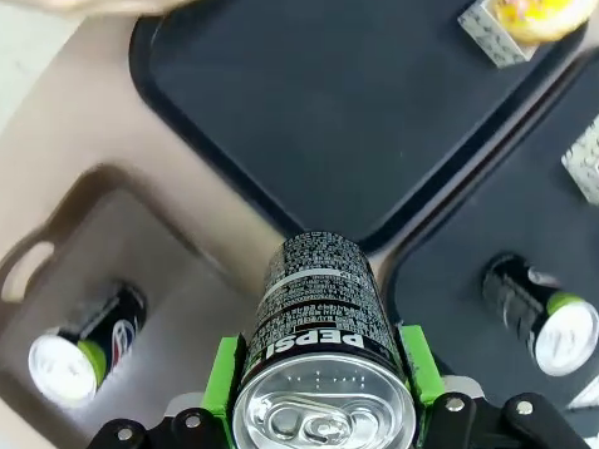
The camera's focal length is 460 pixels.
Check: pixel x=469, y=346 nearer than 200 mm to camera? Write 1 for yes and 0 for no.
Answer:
0
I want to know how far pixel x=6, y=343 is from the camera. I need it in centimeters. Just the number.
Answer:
38.2
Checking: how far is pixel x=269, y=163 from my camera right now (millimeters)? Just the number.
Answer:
343
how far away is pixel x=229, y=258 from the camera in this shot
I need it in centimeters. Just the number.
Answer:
36.2
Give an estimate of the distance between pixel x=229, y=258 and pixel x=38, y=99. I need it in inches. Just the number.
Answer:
8.4
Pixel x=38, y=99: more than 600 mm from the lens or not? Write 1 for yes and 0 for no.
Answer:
0
